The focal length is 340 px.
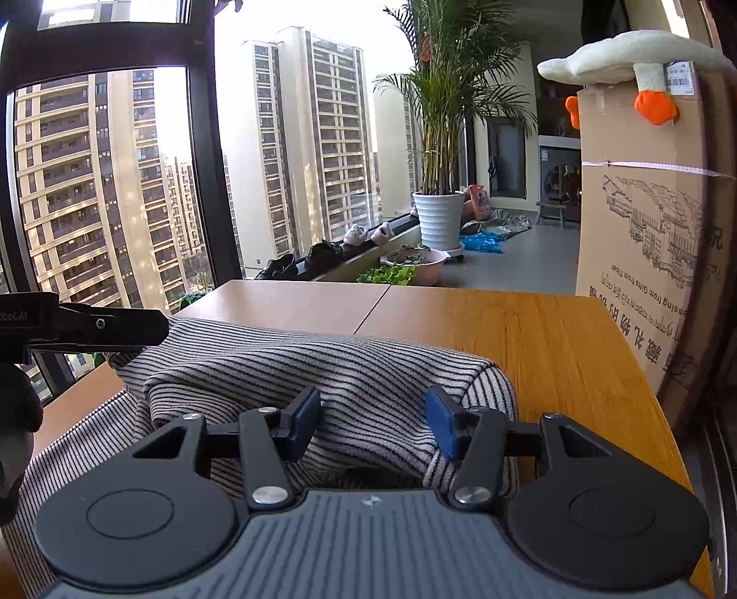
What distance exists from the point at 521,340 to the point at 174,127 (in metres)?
1.190

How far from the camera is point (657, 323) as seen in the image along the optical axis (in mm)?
518

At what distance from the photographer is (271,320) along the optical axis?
1.228 ft

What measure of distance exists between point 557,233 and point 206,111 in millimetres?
2883

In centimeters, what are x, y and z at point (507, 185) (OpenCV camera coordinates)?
(155.4, -145.7, 354.3)

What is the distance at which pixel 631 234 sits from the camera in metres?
0.586

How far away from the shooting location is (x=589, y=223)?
31.17 inches

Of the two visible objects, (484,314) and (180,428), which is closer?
(180,428)

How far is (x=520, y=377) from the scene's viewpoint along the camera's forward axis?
9.65 inches

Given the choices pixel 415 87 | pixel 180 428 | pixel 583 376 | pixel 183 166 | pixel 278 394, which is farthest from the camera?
pixel 415 87

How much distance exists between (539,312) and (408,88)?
2096 mm

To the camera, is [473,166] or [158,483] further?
[473,166]

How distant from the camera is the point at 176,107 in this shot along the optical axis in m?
0.861

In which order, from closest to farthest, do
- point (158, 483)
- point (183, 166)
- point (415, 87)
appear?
point (158, 483) → point (183, 166) → point (415, 87)

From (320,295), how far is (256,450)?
36.4 centimetres

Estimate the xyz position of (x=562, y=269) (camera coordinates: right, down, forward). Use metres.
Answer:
(1.186, -0.273, 1.901)

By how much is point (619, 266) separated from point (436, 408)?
802 mm

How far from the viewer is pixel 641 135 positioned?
459 millimetres

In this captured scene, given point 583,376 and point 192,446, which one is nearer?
point 192,446

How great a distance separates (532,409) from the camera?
0.691ft

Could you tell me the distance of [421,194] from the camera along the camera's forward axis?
2.006m

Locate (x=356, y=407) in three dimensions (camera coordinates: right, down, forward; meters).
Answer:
(-0.006, 0.036, 0.128)

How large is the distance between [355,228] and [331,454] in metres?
1.690
